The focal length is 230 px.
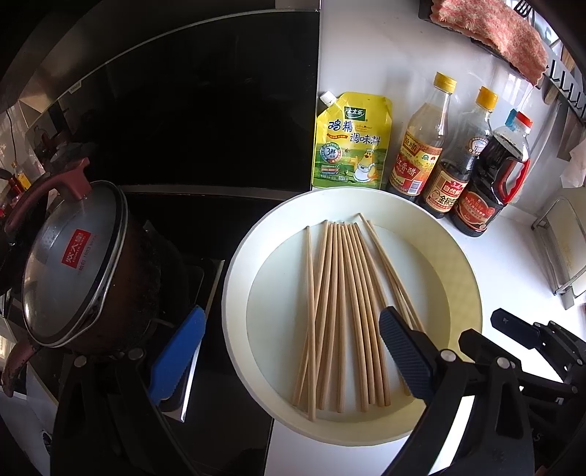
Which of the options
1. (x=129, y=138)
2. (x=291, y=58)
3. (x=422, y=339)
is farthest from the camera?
(x=129, y=138)

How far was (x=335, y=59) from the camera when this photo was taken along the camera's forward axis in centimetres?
24.4

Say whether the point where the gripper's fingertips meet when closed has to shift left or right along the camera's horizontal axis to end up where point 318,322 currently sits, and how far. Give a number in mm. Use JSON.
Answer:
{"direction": "right", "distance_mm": 29}

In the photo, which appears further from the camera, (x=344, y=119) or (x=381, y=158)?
(x=381, y=158)

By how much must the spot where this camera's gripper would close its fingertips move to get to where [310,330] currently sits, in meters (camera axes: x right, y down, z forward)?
(0.020, 0.056, 0.098)

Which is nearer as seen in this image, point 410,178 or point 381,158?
point 410,178

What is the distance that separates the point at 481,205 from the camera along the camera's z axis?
283 millimetres

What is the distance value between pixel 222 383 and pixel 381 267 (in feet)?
0.81

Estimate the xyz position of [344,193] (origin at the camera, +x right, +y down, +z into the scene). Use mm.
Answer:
(67, -67, 282)

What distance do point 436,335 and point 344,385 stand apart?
0.437 feet

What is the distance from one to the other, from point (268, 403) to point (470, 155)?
1.339ft

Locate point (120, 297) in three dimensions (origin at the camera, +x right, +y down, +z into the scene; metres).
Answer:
(-0.148, 0.044, 0.147)

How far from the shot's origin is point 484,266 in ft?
1.00

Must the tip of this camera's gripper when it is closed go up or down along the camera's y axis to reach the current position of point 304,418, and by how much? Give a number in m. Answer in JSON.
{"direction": "down", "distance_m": 0.131}

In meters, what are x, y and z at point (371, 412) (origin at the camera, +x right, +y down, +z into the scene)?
(0.084, 0.177, 0.180)

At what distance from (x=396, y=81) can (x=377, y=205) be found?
0.21 m

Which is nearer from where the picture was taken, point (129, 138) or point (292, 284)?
point (292, 284)

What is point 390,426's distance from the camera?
0.15 meters

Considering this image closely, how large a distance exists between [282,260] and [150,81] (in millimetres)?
335

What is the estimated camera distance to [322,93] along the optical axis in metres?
0.30

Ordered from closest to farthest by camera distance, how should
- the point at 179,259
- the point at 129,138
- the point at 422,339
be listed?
the point at 422,339, the point at 179,259, the point at 129,138

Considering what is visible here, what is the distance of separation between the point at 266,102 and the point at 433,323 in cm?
35.7

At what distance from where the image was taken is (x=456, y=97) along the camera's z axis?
0.23 metres

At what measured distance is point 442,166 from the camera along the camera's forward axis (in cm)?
29.2

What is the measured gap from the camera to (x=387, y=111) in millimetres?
292

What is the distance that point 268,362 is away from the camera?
0.704 ft

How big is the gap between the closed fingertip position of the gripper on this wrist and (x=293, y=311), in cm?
12.4
